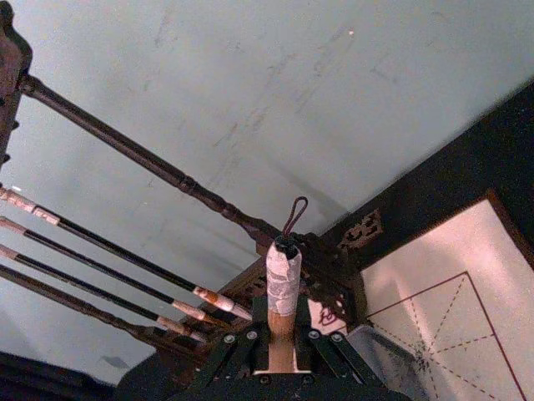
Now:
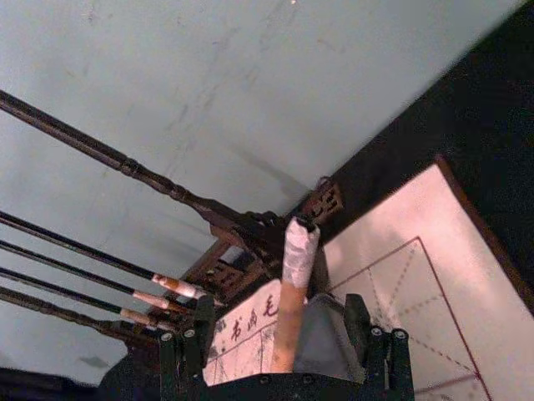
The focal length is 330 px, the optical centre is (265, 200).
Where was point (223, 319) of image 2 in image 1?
hidden
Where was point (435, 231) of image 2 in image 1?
[485, 268]
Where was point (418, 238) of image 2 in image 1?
[466, 273]
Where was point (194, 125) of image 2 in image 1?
[241, 143]
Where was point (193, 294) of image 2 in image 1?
[230, 308]
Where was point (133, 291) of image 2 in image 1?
[172, 300]
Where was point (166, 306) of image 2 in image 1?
[202, 317]
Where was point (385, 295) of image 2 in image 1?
[428, 328]
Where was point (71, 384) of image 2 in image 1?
[90, 382]
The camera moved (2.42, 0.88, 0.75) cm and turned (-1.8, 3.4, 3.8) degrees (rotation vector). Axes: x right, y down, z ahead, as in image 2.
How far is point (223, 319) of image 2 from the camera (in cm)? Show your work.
Same point in image 1: hidden, so can't triangulate
Estimated depth ≈ 45.2 cm
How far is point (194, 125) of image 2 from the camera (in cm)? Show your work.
Same point in image 1: (241, 143)
Lens distortion: small
Without the rotation = (241, 143) rotated by (1.8, -3.4, -3.8) degrees = (217, 134)
Disparity in x = 217 − 194 = 23 px
Pixels from centre = 217 − 265 = -48 px
Depth = (focal length × move right − pixels from centre × move ahead) / disparity = (330 × 2.42 − (-48) × 0.75) / 23 = (798.6 − (-36)) / 23 = 834.6 / 23 = 36.3 cm
